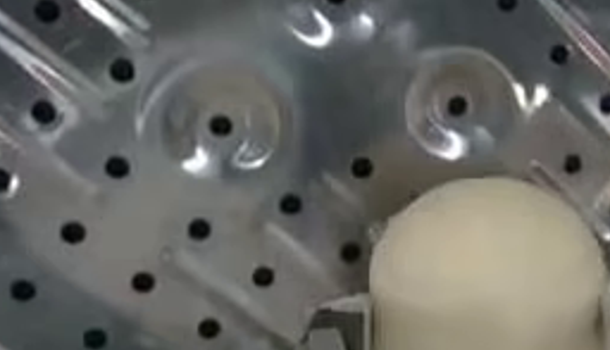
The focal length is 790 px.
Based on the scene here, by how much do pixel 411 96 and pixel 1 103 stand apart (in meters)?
0.12

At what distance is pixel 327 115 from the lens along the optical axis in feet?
0.78

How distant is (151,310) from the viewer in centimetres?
25.0

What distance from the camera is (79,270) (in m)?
0.25

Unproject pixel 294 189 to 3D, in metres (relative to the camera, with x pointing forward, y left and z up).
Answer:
(0.244, 0.002, -0.004)

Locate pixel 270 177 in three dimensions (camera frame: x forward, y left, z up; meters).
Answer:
(0.243, 0.009, -0.001)

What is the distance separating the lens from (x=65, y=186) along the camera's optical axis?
0.24 meters

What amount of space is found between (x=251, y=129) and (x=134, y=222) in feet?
0.14

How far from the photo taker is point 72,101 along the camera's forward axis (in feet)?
0.78

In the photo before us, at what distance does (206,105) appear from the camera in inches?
9.38

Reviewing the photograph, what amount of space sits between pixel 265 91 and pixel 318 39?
0.072 feet

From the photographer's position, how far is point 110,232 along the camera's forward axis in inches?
9.65

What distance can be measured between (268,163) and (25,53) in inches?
2.87

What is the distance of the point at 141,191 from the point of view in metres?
0.24

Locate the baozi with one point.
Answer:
(489, 282)
